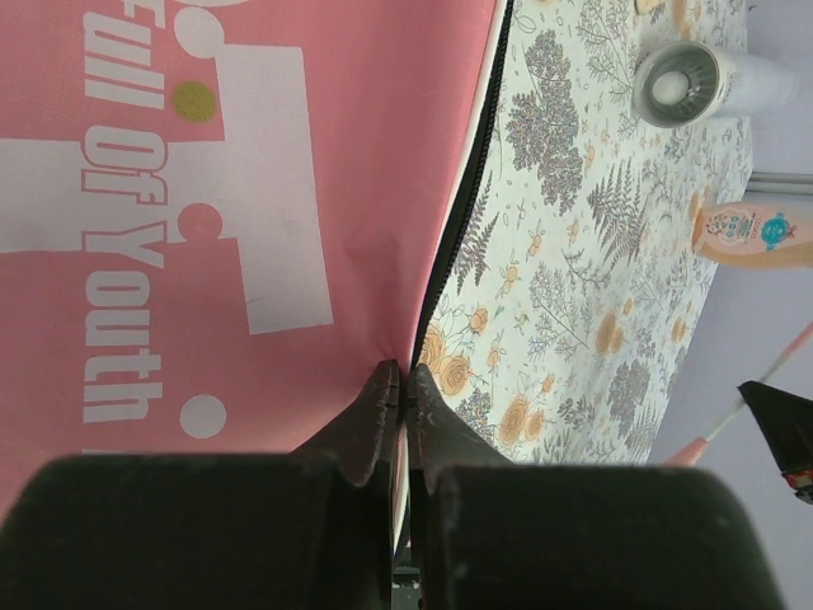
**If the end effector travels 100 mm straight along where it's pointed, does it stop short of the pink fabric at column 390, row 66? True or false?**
False.

